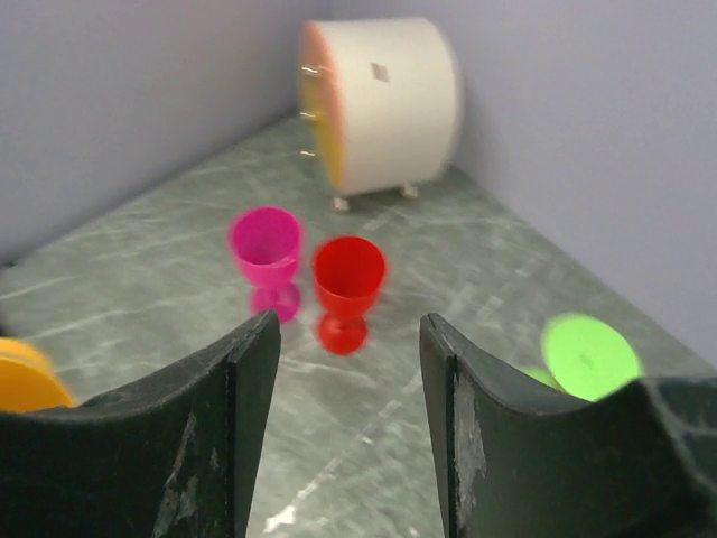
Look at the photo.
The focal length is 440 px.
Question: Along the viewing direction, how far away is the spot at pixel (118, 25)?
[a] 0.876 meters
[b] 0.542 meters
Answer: [b]

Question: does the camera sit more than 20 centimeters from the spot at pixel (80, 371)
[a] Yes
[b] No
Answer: [a]

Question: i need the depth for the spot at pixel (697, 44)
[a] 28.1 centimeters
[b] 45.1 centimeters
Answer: [b]

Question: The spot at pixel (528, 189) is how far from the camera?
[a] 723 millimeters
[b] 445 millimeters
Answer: [a]

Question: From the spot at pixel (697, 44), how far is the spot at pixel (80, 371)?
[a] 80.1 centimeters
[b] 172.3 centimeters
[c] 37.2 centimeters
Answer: [a]

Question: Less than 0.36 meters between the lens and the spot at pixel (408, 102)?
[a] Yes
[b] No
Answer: [b]

